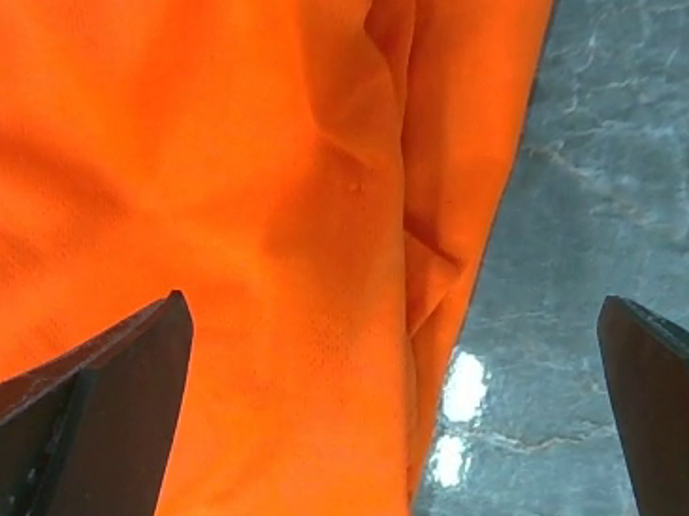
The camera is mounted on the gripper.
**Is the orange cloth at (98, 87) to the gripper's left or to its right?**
Left.

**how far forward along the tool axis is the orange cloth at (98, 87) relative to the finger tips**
About 5.4 centimetres.

